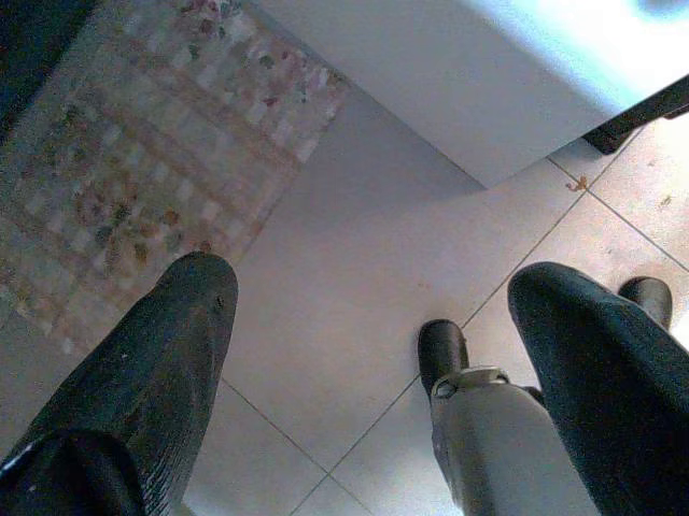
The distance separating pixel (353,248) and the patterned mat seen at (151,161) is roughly 0.351 metres.
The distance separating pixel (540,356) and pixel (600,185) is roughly 0.597 metres.
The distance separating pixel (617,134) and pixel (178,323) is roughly 0.638 metres.
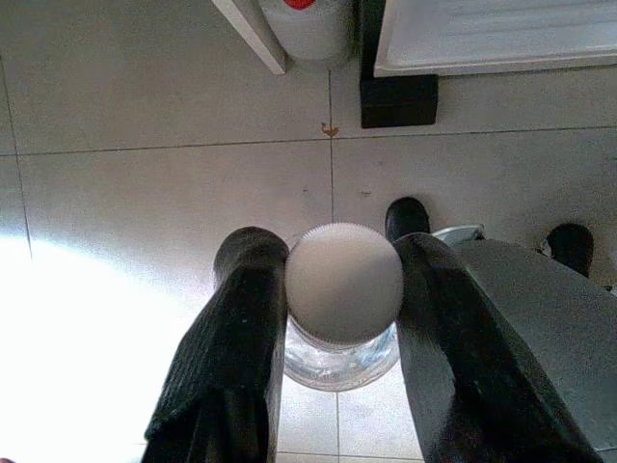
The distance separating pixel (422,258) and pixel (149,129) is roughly 0.670 metres.
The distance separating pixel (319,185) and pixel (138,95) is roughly 0.342 metres.
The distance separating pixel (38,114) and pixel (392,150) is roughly 0.622 metres.
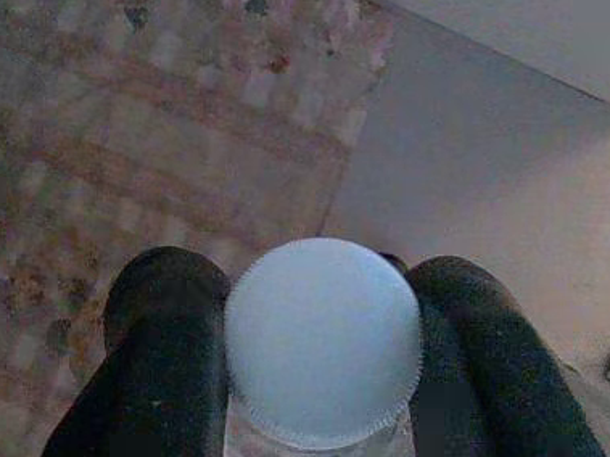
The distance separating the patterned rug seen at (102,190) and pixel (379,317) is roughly 0.596 metres.
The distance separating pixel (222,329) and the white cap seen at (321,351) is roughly 0.013 metres.
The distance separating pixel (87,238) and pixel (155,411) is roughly 0.615 metres.
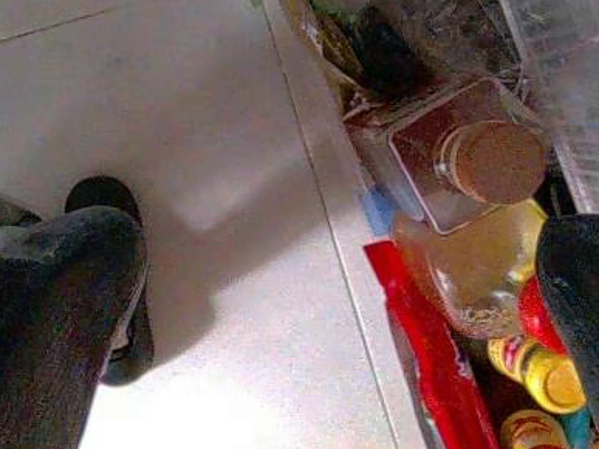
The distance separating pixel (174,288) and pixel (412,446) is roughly 0.312 metres.
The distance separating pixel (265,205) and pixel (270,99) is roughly 0.107 metres.
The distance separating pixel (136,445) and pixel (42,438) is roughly 0.651 metres.
